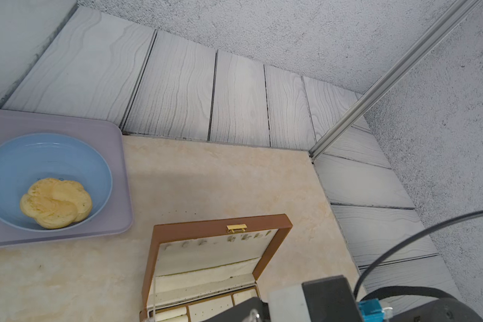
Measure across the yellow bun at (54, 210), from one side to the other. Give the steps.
True size ≈ 8.3 cm
Edge pixels: (52, 228), (58, 180)
Size in the image = √((58 − 52)² + (228 − 180)²) = 48 px
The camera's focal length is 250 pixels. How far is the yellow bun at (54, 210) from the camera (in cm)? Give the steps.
Distance = focal length × true size / size in the image = 250 × 8.3 / 48 = 43.2 cm
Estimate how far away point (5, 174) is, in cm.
45.0
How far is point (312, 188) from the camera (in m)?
0.869
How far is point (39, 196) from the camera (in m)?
0.433
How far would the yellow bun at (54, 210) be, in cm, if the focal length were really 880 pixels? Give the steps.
Distance = focal length × true size / size in the image = 880 × 8.3 / 48 = 152.2 cm
